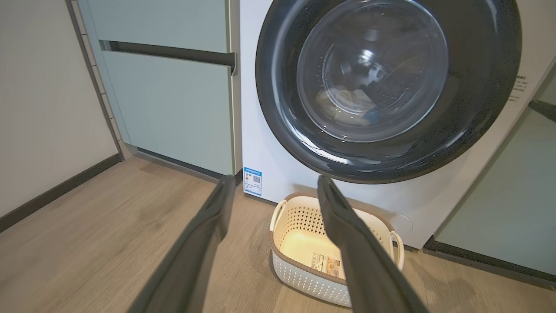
Which is further off, point (508,75) or point (447,152)?
=> point (447,152)
Which is at less depth: point (55,134) or the washing machine door at pixel (478,108)?
=> washing machine door at pixel (478,108)
How far does the camera sit from point (303,137), in inches?
=> 22
